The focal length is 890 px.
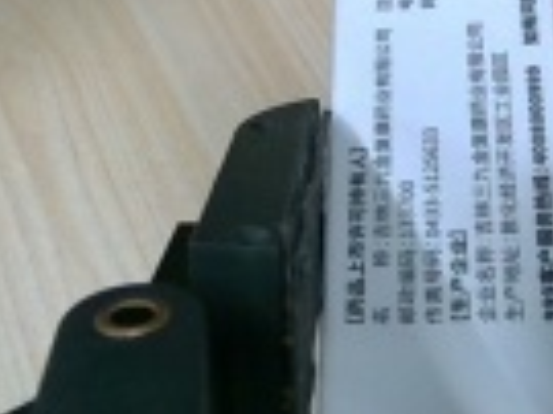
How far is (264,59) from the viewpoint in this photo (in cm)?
21.8

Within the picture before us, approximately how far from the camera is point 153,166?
0.214 meters

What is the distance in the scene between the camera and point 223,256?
75 mm

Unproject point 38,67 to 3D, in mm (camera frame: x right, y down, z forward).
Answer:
(-60, -36, 232)

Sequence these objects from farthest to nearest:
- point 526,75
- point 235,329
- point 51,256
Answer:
point 51,256
point 526,75
point 235,329

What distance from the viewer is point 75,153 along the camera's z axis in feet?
0.723

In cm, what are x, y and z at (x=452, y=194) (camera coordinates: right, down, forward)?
(1.9, -0.1, 9.3)

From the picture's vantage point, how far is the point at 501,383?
8.6 centimetres

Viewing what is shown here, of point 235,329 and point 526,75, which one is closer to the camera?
point 235,329

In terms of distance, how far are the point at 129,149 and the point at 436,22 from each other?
124 mm

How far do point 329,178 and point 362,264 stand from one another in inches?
0.41

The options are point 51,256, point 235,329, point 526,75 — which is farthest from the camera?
point 51,256

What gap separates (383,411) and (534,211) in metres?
0.025

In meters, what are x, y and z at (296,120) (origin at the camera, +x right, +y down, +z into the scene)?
(0.002, -0.009, 0.097)

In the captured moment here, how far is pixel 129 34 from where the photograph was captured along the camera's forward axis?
9.03 inches

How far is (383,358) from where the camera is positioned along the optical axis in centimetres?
8.9

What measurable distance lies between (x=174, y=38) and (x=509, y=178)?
14.8cm

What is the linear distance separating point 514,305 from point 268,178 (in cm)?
2.8

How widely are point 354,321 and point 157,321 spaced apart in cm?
2.5

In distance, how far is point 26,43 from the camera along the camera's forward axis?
235mm

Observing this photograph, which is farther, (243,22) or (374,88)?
(243,22)

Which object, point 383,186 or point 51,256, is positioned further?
point 51,256

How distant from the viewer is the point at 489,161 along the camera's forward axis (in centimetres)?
9.4
